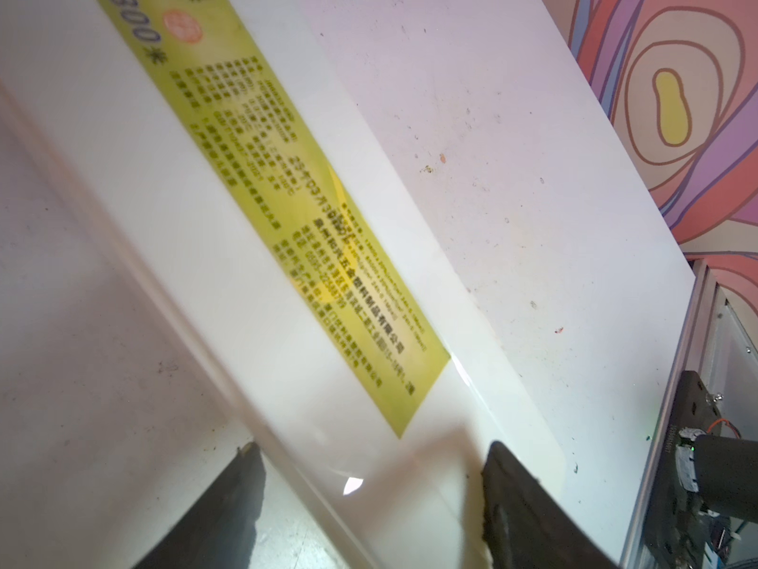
> If the end effector travels 3.7 centimeters straight along where it's pointed, does it stop short of the yellow label strip? Write 1 for yes and 0 for no.
0
> I need to line up with the yellow label strip. How far sideways?
2.0 centimeters to the left
